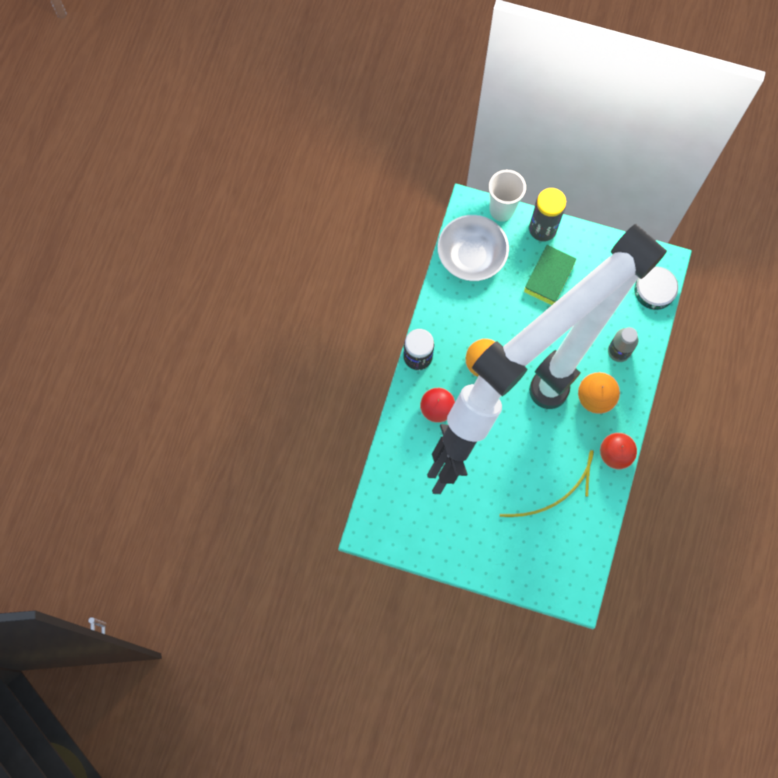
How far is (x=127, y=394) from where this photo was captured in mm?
3143

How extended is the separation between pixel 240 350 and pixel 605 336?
1.120m

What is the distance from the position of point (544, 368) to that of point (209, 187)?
4.646 feet

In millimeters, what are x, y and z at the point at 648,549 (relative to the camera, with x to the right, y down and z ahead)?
(661, 409, 3038)

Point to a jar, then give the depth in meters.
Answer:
[418, 349], 2.322 meters

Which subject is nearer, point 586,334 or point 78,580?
point 586,334

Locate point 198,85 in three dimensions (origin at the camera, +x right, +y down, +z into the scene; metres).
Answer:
(-0.541, -0.864, 3.394)

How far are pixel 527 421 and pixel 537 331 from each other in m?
0.544

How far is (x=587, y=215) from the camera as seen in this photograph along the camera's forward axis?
3035 millimetres

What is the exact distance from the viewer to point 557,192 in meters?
2.368

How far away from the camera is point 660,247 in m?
1.863

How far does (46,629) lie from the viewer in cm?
204.8

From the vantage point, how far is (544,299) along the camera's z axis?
2.441 metres

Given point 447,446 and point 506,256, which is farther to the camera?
point 506,256

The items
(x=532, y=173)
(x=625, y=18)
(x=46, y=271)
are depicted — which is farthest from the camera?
(x=625, y=18)

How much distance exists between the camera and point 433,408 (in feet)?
7.637

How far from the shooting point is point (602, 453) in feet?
7.623

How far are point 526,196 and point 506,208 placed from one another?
0.634m
